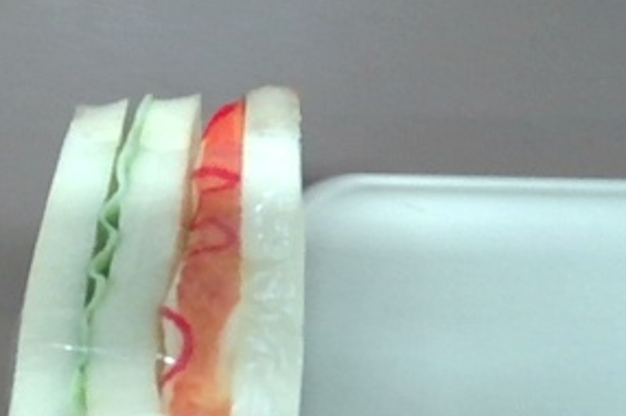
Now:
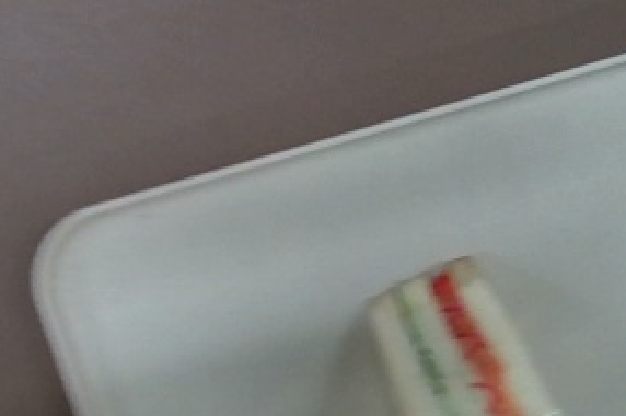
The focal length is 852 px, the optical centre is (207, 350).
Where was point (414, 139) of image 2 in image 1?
out of view
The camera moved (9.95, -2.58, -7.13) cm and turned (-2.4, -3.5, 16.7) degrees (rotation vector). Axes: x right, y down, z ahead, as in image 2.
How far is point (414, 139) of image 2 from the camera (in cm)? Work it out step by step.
Match in image 1: out of view, so can't triangulate
Depth by eye ≈ 35.2 cm
